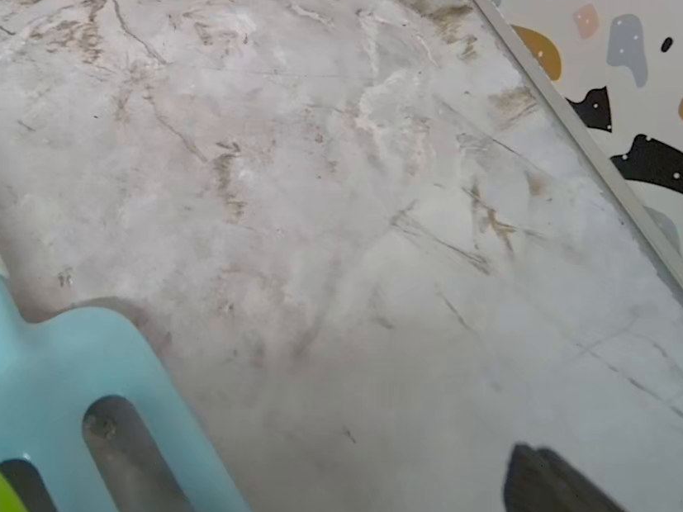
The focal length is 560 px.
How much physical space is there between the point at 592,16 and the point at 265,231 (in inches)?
10.13

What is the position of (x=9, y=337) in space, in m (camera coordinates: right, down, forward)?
(-0.089, 0.020, 0.141)

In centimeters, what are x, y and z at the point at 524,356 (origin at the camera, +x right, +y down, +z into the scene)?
(5.9, 3.0, 20.8)

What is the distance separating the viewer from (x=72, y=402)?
140 mm

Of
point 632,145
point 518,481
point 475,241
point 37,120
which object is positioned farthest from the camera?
point 632,145

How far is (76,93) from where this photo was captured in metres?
0.20

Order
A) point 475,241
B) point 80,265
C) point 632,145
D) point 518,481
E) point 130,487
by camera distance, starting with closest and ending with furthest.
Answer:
point 518,481 → point 130,487 → point 80,265 → point 475,241 → point 632,145

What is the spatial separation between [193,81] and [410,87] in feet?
0.34

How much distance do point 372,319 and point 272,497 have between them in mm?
62

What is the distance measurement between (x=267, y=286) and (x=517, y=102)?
0.543ft

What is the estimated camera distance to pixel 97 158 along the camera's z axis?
0.629ft

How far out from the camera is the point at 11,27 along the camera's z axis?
210 mm

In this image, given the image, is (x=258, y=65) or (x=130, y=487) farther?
(x=258, y=65)

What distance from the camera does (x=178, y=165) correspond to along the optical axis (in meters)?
0.20

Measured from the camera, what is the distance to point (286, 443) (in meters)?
0.17

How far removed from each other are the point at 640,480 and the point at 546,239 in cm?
8.1

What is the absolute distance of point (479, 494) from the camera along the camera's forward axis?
0.587 ft

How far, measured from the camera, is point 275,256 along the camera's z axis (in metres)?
0.20

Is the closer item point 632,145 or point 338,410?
point 338,410

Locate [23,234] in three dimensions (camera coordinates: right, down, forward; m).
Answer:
(-0.105, -0.006, 0.169)

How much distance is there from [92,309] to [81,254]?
0.083 feet

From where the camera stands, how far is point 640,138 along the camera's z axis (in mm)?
331

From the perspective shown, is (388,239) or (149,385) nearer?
(149,385)
